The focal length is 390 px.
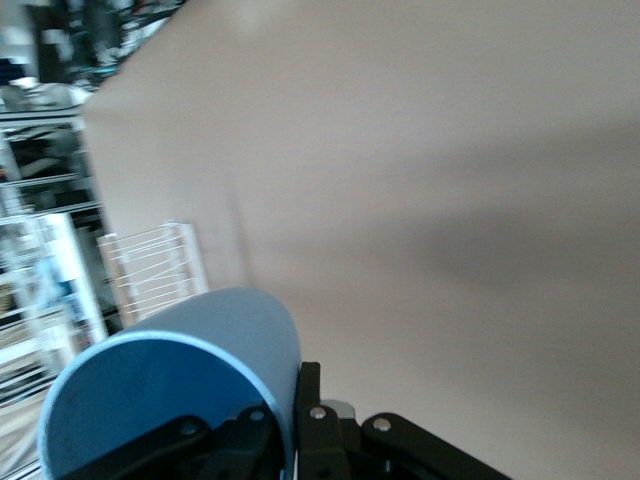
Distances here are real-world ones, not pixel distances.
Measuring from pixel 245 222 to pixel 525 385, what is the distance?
0.531m

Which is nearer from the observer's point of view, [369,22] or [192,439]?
[192,439]

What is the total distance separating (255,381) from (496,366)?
15.51 inches

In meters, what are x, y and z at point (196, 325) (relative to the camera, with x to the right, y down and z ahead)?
(-0.041, 0.027, 0.125)

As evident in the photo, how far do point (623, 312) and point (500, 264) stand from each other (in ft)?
0.354

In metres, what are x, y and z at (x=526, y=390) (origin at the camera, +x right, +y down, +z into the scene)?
(0.219, 0.160, 0.411)

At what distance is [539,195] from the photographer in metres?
0.353

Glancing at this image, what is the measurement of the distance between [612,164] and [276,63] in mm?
438

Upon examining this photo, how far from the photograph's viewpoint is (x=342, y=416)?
0.127m

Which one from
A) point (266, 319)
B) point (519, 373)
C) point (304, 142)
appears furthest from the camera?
point (304, 142)

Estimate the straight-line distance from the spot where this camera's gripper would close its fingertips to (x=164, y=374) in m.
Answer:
0.063

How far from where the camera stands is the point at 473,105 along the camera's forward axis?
0.374 meters

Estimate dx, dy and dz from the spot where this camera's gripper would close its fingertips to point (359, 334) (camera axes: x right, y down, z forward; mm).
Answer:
(67, 81, 424)

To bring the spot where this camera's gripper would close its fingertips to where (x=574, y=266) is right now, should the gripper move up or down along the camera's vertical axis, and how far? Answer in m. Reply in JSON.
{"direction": "up", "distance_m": 0.037}

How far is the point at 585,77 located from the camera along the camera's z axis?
305 mm

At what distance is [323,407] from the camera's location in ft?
0.391

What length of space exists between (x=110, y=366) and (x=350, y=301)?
0.455 m

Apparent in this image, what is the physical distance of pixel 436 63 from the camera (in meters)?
0.390

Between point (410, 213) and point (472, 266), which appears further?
point (410, 213)

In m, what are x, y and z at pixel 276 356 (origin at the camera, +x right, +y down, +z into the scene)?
(-0.016, 0.041, 0.136)

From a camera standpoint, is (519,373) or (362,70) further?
(362,70)

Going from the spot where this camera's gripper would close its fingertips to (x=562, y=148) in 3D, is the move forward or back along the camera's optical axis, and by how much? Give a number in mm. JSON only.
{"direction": "forward", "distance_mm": 166}

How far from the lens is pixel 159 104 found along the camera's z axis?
886mm

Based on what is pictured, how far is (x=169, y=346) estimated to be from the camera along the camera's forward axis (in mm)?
180

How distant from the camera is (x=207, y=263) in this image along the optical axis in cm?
92.5

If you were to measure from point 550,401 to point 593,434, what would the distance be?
0.043 meters

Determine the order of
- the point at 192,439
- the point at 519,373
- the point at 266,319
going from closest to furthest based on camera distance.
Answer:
the point at 192,439 < the point at 266,319 < the point at 519,373
